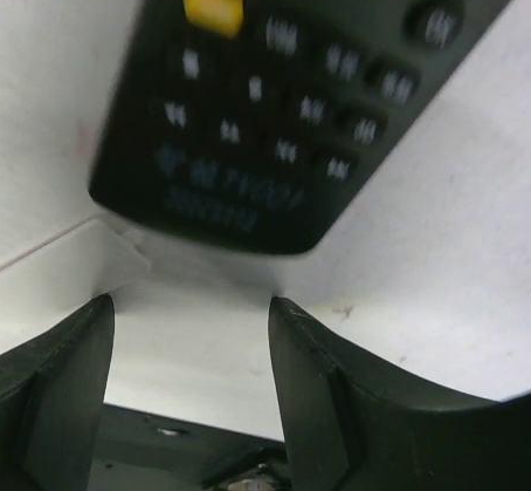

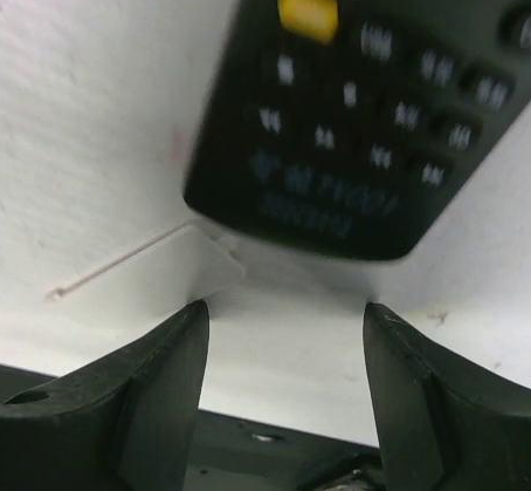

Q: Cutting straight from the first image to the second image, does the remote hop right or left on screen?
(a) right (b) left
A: a
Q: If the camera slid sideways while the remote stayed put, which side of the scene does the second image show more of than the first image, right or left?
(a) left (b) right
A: a
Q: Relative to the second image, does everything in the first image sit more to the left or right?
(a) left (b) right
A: a
